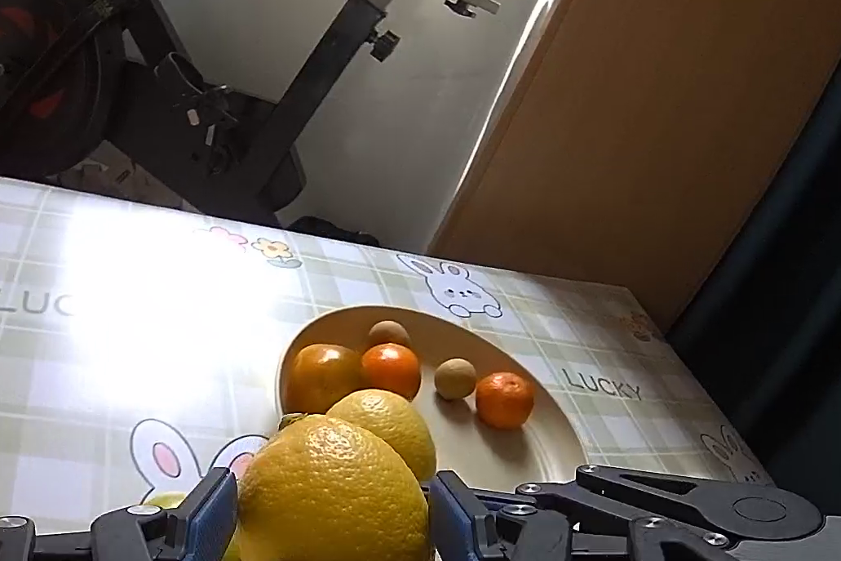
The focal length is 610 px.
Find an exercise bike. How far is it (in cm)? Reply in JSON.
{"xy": [59, 79], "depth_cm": 97.9}
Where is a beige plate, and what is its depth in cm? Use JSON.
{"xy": [489, 459], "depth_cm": 34.0}
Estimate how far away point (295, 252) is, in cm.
44.9
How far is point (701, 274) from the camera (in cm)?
62.0
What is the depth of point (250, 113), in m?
0.991
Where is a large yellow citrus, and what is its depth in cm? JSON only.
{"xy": [331, 500], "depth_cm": 13.9}
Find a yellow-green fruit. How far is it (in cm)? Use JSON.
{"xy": [381, 411], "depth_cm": 26.0}
